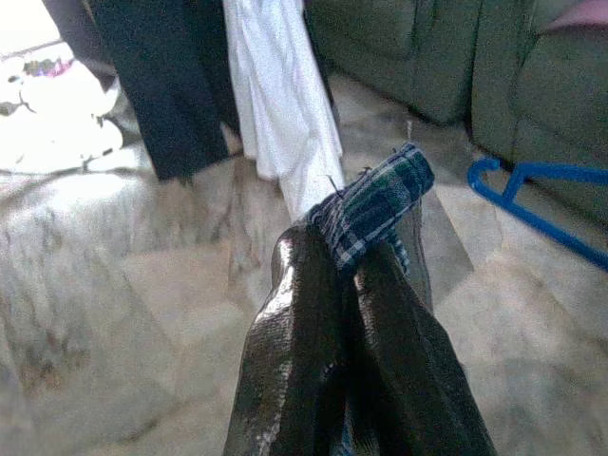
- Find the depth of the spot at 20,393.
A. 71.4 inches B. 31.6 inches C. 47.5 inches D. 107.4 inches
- B
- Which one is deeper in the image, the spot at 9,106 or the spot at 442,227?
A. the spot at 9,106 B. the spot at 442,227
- A
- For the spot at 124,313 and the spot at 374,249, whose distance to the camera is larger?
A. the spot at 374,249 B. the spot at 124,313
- B
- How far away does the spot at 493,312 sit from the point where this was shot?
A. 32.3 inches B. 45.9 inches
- A
